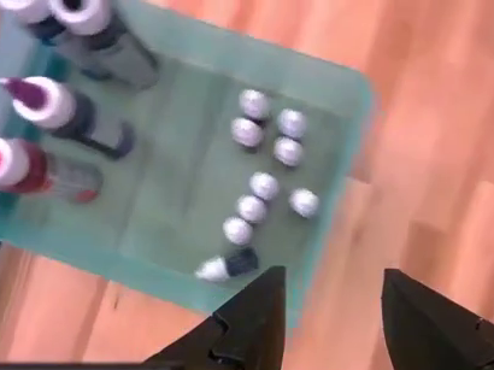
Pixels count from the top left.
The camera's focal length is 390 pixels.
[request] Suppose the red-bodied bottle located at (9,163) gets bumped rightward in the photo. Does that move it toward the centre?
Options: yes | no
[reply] yes
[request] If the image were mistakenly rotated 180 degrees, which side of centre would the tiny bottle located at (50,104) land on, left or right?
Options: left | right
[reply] right
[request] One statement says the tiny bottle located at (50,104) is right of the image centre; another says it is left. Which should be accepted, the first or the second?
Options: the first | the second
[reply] the second
